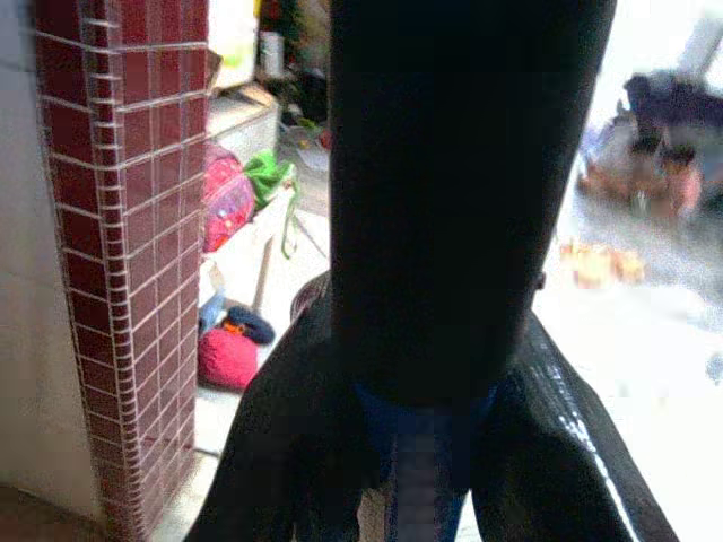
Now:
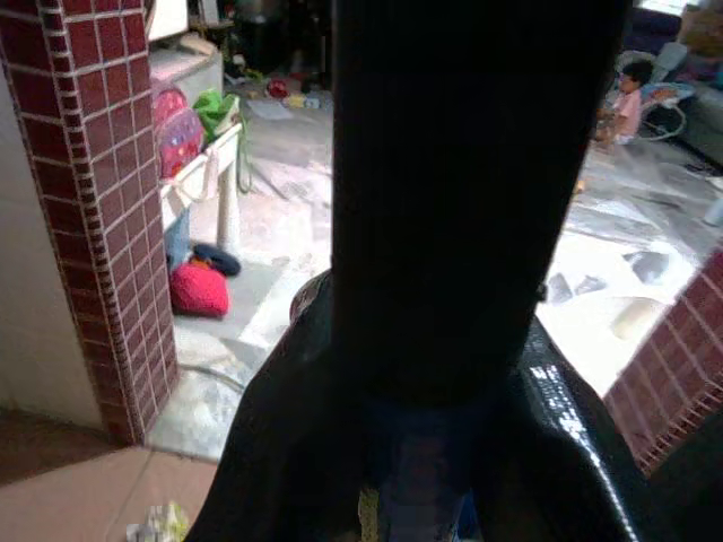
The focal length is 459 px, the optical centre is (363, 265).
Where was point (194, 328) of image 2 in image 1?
[218, 402]
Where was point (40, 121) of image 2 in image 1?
[77, 214]
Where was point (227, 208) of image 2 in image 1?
[268, 273]
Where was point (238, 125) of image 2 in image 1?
[290, 189]
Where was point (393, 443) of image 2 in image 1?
on the gripper
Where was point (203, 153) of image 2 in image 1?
[251, 221]
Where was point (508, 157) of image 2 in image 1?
on the gripper
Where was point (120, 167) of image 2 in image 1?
[159, 258]
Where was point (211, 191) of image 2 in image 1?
[254, 260]
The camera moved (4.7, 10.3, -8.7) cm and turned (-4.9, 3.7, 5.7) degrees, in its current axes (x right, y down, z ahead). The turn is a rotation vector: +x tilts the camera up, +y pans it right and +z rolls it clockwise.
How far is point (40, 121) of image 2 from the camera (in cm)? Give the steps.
Match in image 1: (77, 214)
Lens distortion: small
Corrected for the turn = (77, 214) rotated by (4.9, -3.7, -5.7) degrees = (25, 203)
Disparity in y = 203 − 121 = 82 px
Pixels from centre = 203 − 265 = -62 px
Depth = (focal length × move down − pixels from centre × move ahead) / disparity = (459 × 10.3 − (-62) × (-8.7)) / 82 = (4727.7 − 539.4) / 82 = 4188.3 / 82 = 51.1 cm
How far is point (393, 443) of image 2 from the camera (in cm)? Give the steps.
Match in image 1: it moves with the camera, so can't triangulate
Depth ≈ 6.3 cm
